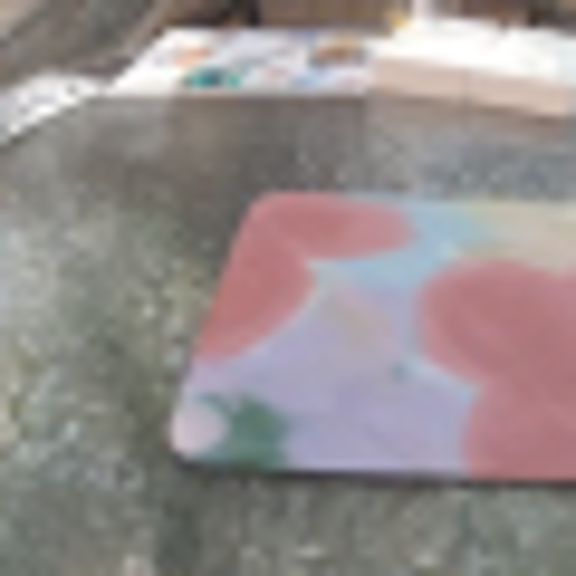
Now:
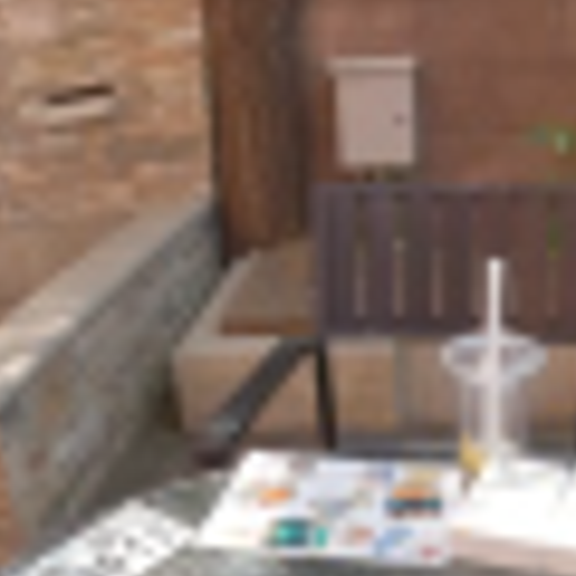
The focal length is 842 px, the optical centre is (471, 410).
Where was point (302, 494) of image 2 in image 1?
[220, 54]
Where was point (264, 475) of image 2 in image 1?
[181, 44]
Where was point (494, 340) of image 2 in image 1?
out of view
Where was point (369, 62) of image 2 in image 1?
out of view
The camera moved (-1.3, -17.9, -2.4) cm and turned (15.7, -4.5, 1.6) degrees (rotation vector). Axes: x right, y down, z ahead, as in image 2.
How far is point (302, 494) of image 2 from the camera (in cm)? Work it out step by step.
Same point in image 1: (220, 54)
Lens distortion: too large to triangulate
Depth ≈ 72.8 cm
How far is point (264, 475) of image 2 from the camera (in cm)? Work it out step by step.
Same point in image 1: (181, 44)
Lens distortion: too large to triangulate
Depth ≈ 75.4 cm
